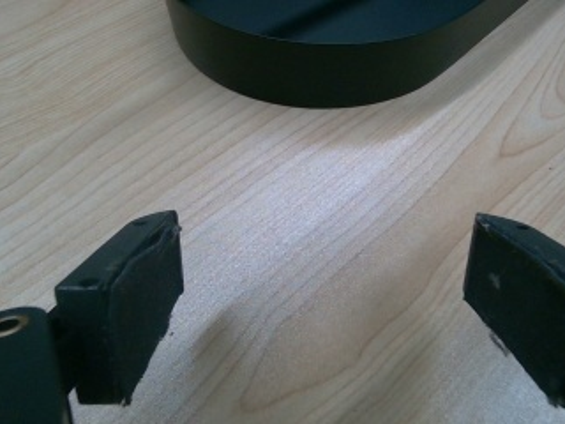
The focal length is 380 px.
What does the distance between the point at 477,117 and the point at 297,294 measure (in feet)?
0.351

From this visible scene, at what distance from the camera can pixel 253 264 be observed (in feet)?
0.415

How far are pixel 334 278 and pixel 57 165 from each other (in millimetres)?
114

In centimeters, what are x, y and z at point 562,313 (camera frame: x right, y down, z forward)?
(4.7, 1.7, 6.4)

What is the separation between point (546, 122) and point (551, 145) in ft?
0.041

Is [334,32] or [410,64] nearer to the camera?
[410,64]

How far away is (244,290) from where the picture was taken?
122 mm

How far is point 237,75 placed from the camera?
159mm

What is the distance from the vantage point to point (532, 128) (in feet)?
0.506

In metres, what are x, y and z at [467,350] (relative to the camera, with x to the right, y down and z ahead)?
(0.054, 0.041, 0.111)

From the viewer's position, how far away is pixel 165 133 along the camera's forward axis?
15.6cm

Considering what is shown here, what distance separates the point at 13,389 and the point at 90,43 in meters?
0.185

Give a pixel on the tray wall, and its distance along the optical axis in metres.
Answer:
[311,80], 0.151 metres

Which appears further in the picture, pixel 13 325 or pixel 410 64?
pixel 410 64

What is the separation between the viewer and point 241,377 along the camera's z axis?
0.357 feet

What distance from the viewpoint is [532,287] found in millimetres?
70

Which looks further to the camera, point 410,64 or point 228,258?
point 410,64

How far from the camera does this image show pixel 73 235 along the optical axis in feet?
0.437
